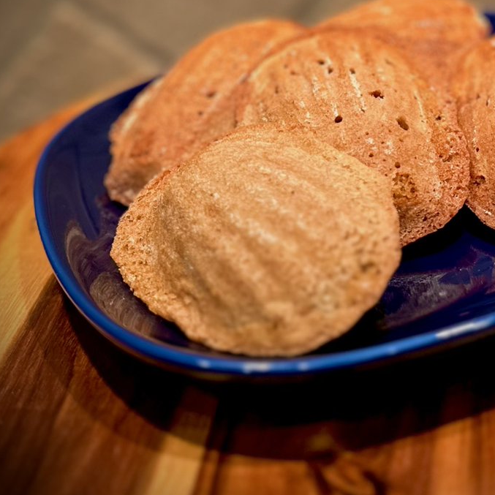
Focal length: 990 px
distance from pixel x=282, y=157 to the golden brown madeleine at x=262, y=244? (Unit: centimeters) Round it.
~3 centimeters
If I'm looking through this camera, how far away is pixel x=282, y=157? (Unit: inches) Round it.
~10 inches
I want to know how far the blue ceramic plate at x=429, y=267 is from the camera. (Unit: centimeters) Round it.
~25 centimeters
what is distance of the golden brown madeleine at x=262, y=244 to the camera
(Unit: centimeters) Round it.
~23 centimeters
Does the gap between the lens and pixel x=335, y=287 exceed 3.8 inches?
yes
